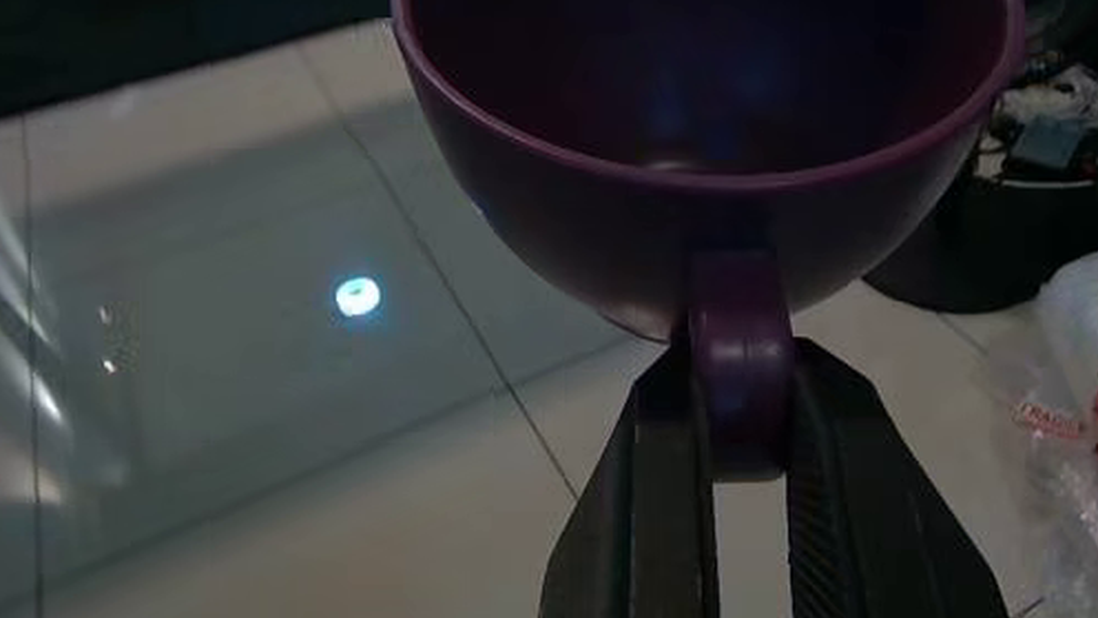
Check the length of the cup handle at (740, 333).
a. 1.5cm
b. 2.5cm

b.

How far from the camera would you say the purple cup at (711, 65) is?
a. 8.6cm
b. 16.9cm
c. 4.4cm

b.

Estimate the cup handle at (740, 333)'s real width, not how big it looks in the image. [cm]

1.0cm

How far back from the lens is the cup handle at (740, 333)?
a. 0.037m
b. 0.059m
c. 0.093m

c.

